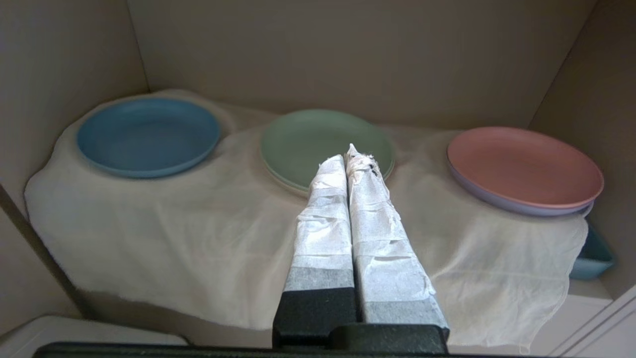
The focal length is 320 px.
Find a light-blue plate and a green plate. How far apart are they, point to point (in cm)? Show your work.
Light-blue plate: at (148, 135), depth ≈ 49.3 cm
Green plate: at (318, 142), depth ≈ 50.4 cm
Offset in the image plane ≈ 26.2 cm
Depth offset = 50.4 − 49.3 = 1.1 cm
Straight-line distance = √(offset in the image plane² + depth offset²) = √(26.2² + 1.1²) = 26.2 cm
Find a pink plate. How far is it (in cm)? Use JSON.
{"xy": [524, 166], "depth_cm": 47.9}
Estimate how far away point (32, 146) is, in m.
0.419
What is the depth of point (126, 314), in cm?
54.3
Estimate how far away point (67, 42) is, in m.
0.451
